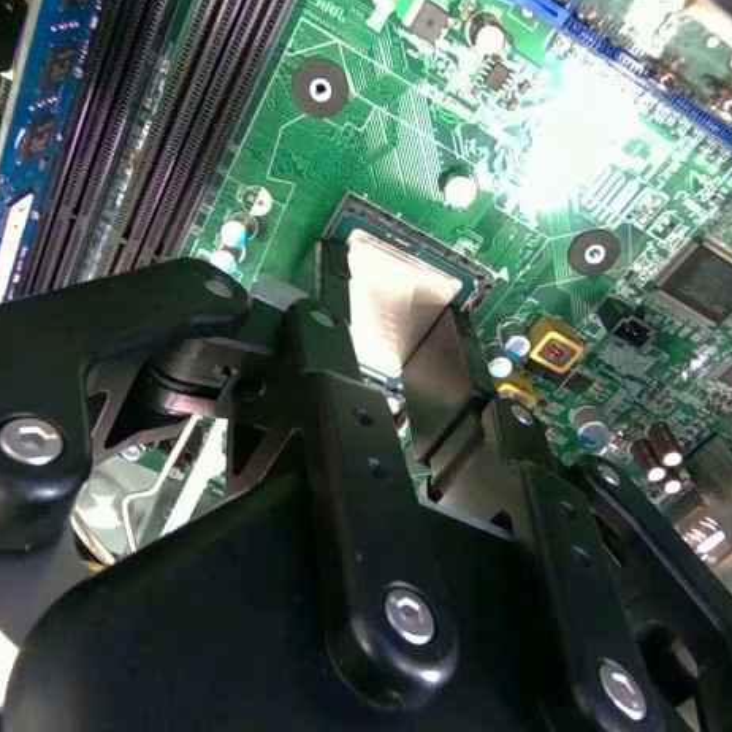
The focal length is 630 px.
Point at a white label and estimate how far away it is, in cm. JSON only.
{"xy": [19, 209], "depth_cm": 13.0}
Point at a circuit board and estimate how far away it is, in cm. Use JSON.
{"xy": [572, 152], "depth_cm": 14.0}
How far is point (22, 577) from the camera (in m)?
0.063
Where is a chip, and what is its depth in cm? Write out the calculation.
Pixel: (707, 284)
Endpoints: (683, 314), (731, 254)
Apparent size = sqrt((731 - 683)^2 + (314 - 254)^2) = 77 px
Real size ≈ 1.8 cm
Distance = focal length * real size / apparent size = 630 * 1.8 / 77 = 14.7 cm
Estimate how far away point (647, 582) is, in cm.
10.5
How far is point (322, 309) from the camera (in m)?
0.118
